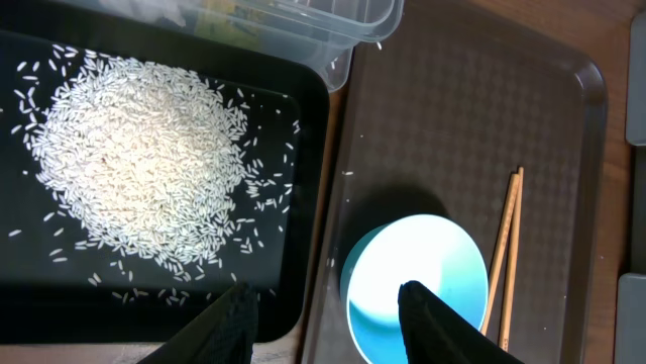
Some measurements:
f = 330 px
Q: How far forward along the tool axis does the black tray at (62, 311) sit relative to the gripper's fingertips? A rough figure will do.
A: About 8 centimetres, forward only.
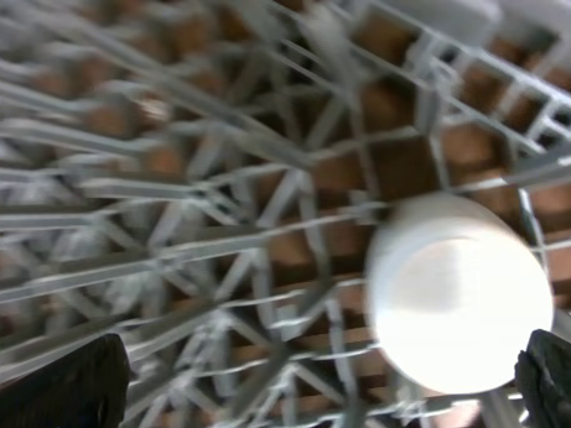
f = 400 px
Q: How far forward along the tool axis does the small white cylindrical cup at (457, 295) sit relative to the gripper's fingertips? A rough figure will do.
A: About 4 centimetres, forward only.
